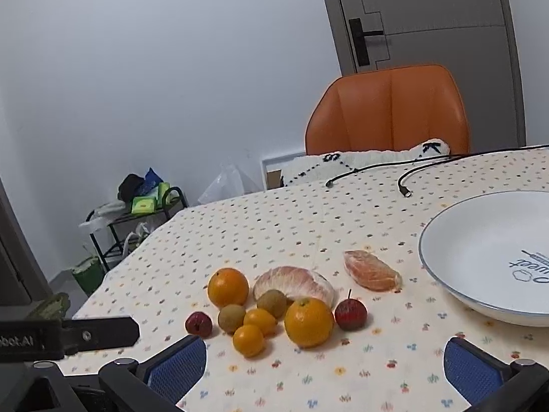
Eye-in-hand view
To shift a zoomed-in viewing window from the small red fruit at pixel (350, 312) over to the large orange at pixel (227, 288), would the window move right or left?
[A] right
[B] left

B

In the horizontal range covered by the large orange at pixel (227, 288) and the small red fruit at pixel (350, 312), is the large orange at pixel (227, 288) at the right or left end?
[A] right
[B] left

B

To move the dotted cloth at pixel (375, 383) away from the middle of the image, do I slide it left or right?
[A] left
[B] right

B

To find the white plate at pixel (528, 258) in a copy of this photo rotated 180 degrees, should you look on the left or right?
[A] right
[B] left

B

